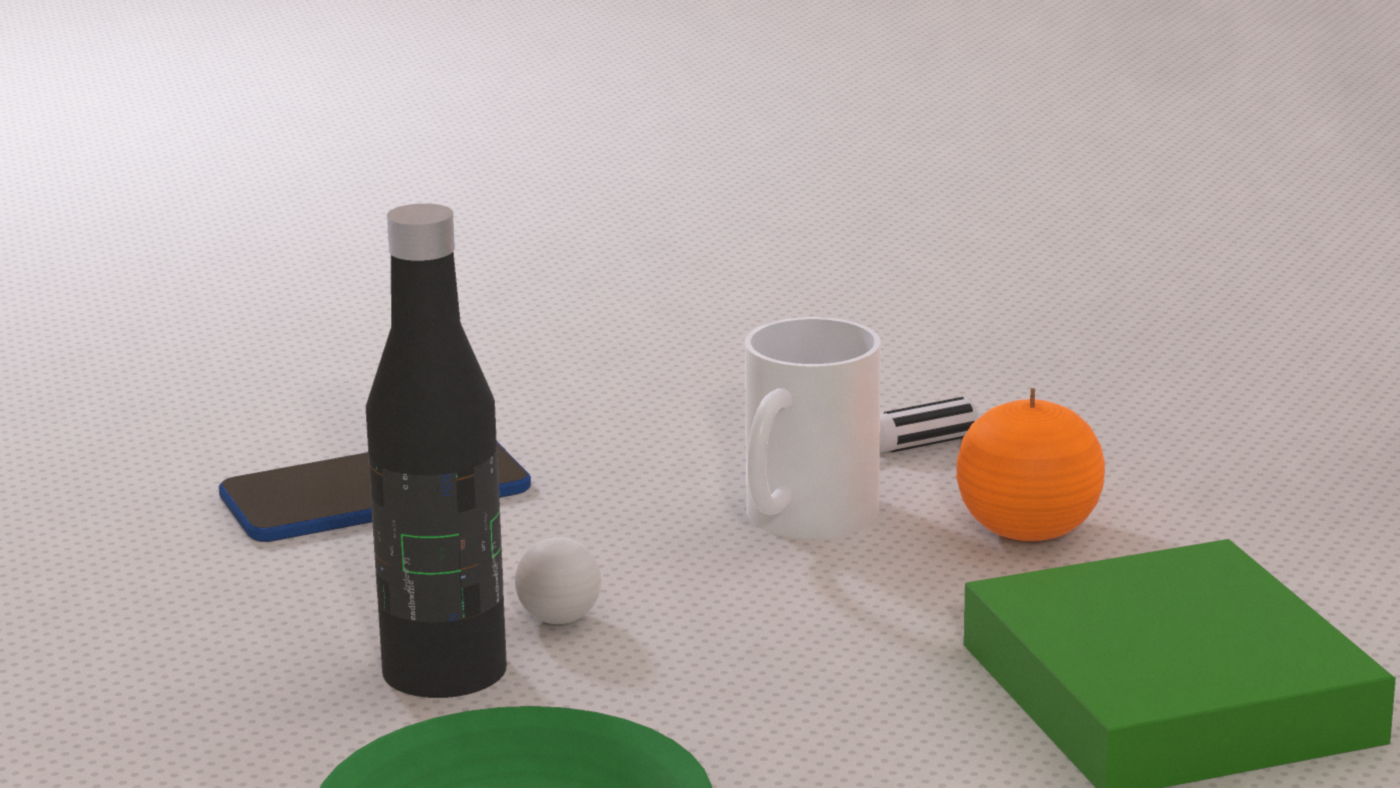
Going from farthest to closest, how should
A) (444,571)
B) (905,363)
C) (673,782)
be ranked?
(905,363) > (444,571) > (673,782)

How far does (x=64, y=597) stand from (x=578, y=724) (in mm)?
320

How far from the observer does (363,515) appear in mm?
1578

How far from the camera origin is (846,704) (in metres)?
1.386

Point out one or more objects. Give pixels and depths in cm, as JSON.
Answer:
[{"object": "bottle", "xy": [434, 477], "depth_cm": 135.5}, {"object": "ball", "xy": [558, 580], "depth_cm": 144.3}]

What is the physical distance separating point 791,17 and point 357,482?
102.0 cm

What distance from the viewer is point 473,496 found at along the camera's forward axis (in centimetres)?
136.7

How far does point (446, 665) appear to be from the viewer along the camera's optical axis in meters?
1.392

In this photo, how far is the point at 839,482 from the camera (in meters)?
1.546

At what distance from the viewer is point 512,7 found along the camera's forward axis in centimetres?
256.9

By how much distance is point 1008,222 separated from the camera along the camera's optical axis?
2021 millimetres

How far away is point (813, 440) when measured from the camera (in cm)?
153.4

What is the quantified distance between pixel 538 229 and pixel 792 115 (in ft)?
1.033

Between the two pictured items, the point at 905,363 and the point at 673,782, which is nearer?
the point at 673,782

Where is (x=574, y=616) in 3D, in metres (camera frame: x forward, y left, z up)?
(1.454, 0.062, -0.109)

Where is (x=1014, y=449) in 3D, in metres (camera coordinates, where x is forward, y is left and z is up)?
(1.511, -0.161, -0.028)

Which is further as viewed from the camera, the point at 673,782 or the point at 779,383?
the point at 779,383

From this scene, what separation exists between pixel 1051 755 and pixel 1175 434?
0.383 m
